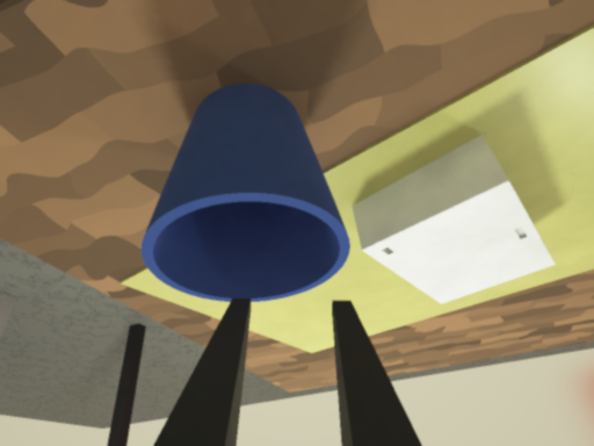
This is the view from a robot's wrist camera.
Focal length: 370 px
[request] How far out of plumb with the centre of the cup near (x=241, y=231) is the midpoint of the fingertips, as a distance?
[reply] 3.2 cm
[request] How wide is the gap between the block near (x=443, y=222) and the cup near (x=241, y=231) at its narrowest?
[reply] 6.5 cm
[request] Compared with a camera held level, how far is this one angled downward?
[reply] 36 deg
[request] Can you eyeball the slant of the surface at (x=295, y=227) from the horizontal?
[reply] 81 deg
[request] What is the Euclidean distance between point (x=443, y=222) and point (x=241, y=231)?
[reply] 13.2 cm
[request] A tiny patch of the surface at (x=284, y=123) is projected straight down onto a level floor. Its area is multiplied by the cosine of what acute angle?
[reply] 81 deg
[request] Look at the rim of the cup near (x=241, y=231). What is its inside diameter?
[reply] 8.3 cm
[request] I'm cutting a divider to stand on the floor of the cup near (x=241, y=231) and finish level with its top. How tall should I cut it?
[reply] 8.8 cm
